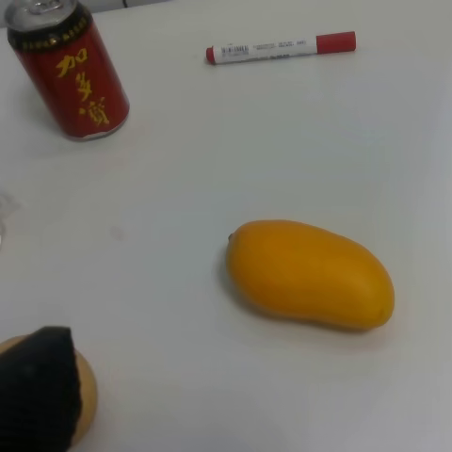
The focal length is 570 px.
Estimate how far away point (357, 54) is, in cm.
55.0
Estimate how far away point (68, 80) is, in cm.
44.8
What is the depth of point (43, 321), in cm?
40.9
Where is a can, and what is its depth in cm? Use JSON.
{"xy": [55, 40], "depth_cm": 42.2}
